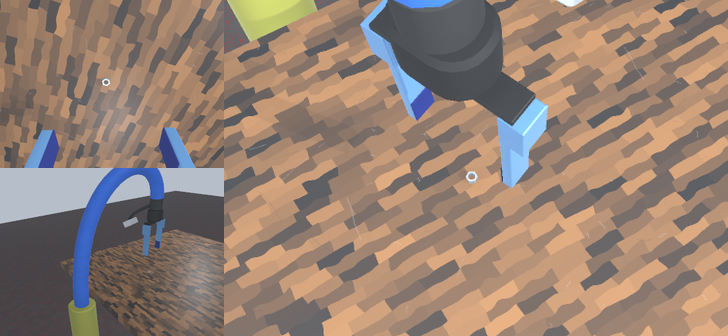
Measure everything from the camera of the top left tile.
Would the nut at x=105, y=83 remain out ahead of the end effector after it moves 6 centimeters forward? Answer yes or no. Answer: yes
